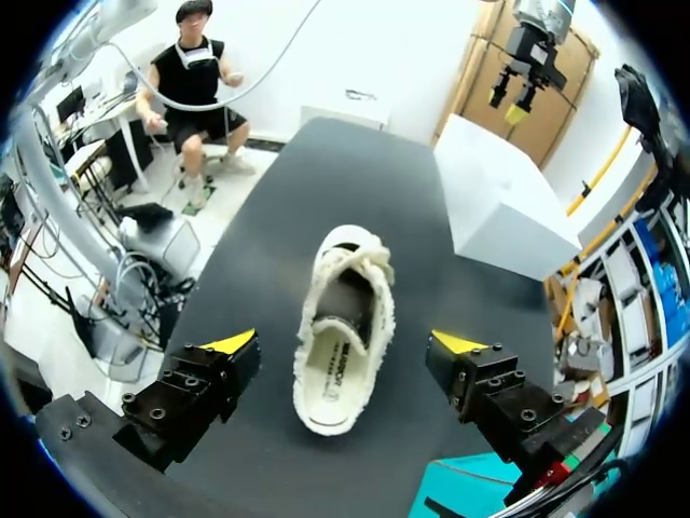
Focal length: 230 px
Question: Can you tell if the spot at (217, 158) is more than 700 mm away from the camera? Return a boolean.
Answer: True

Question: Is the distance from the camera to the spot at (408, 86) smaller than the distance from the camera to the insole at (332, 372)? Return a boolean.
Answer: False

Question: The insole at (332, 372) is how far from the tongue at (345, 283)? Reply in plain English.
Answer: Somewhere around 98 mm.

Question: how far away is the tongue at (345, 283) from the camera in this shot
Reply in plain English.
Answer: Roughly 240 mm from the viewpoint.

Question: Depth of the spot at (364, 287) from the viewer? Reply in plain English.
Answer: The camera is 244 mm from the spot at (364, 287).

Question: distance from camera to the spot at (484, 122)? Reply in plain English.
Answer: I'd estimate 982 mm.

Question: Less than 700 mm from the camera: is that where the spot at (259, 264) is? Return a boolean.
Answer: True

